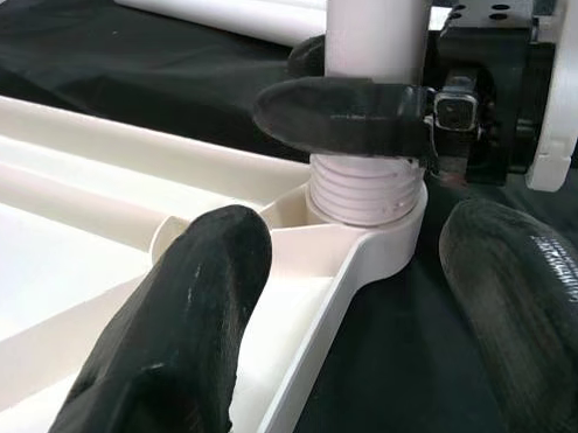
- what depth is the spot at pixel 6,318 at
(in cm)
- Approximately 20.9 cm.
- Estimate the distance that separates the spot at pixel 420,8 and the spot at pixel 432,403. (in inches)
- Close to 5.6 in.
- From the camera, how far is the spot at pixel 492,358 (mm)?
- It's about 74 mm away.
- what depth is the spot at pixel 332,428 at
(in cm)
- The spot at pixel 332,428 sits about 17.3 cm away.
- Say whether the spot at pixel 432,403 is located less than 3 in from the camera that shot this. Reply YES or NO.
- NO.
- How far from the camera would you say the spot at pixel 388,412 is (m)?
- Maybe 0.177 m.
